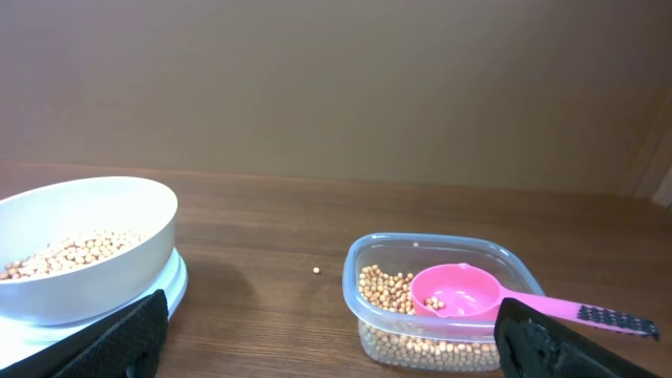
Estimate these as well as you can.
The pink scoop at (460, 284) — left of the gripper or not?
no
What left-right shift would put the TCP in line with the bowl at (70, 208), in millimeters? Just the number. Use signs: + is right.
-272
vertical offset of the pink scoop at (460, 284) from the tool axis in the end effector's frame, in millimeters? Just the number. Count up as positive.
-138
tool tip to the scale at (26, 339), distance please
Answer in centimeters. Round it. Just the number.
30
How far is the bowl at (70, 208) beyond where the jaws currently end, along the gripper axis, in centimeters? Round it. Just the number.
23
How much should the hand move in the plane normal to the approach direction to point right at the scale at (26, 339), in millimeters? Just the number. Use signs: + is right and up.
-238, -145
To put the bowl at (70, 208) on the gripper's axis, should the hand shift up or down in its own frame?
down
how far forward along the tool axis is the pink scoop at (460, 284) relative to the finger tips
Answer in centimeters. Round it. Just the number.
18
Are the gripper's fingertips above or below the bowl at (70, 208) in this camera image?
below
